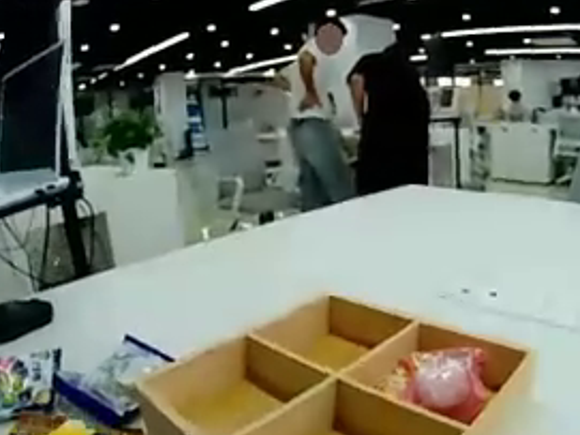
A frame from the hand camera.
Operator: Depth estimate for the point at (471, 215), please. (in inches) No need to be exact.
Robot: Somewhere near 33 inches.
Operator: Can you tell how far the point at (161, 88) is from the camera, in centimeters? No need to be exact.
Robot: Maybe 533 centimeters.
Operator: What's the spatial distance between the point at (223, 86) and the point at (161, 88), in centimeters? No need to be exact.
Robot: Looks like 79 centimeters.
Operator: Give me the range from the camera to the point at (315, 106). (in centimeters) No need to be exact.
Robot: Around 308 centimeters.
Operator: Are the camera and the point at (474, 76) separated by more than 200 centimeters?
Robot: yep
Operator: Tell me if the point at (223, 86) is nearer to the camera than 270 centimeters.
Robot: nope
